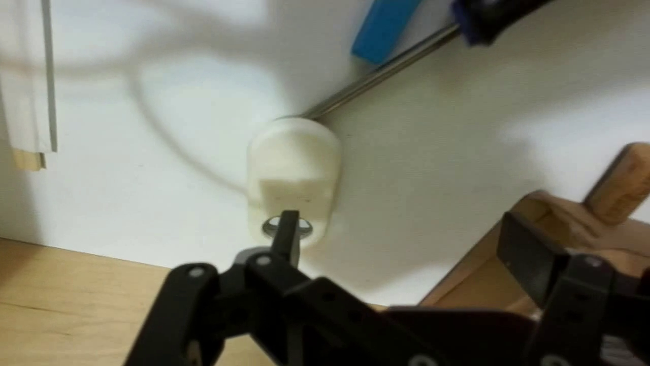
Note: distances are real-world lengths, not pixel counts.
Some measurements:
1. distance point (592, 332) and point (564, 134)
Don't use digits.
fourteen centimetres
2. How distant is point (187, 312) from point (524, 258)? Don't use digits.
twelve centimetres
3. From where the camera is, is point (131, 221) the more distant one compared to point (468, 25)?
yes
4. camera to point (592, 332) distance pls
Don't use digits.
eight centimetres
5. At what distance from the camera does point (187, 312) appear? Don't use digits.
nine centimetres
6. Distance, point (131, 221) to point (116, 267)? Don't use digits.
four centimetres
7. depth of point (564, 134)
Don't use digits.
nineteen centimetres
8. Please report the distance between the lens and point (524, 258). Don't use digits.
fourteen centimetres
